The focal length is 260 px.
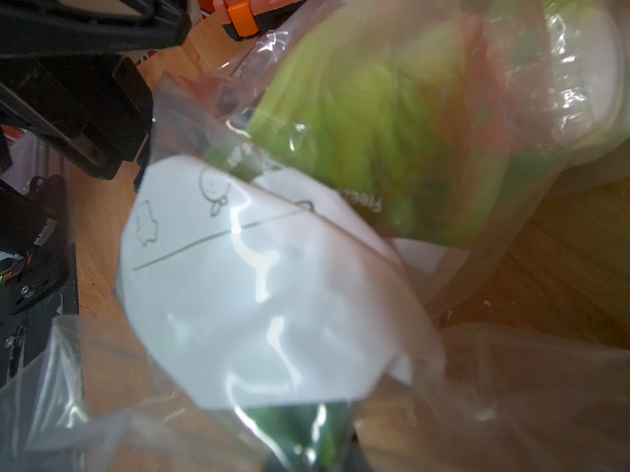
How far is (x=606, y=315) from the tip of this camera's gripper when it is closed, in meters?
0.193

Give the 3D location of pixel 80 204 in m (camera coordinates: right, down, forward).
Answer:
(-0.329, -0.042, 0.371)

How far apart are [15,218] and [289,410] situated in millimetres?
433

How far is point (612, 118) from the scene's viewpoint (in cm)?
12.4

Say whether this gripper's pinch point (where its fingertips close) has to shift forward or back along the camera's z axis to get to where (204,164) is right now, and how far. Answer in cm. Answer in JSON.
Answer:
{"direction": "back", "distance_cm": 3.2}

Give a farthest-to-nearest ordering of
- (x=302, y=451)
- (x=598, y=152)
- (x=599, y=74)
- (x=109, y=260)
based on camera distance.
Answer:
(x=109, y=260) > (x=598, y=152) > (x=599, y=74) > (x=302, y=451)

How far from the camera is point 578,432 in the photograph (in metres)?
0.148

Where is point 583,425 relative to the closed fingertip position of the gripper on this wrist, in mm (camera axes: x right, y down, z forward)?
(149, 50, 53)

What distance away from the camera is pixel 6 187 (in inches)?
12.19

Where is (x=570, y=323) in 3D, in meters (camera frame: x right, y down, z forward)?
(0.162, 0.052, 0.168)

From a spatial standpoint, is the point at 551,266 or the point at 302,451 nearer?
the point at 302,451

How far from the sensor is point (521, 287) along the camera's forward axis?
18.3 cm

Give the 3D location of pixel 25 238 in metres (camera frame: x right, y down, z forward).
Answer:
(-0.356, 0.003, 0.326)

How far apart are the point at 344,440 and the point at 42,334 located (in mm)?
383

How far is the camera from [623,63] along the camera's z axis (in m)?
0.122

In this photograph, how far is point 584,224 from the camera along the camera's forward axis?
0.188 meters

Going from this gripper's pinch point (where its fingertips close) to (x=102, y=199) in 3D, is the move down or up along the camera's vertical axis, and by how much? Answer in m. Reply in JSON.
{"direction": "up", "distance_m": 0.096}

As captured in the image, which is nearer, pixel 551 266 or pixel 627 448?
pixel 627 448

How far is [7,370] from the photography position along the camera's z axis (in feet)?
0.926

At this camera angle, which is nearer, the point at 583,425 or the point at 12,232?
the point at 583,425

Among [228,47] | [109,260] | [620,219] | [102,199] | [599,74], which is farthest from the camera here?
[228,47]

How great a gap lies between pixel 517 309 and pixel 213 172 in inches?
8.19

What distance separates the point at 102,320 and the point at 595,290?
16.41 inches

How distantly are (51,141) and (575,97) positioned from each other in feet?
0.844

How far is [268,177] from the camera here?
0.064m

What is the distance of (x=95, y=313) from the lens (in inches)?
11.11

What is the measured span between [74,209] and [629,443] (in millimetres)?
566
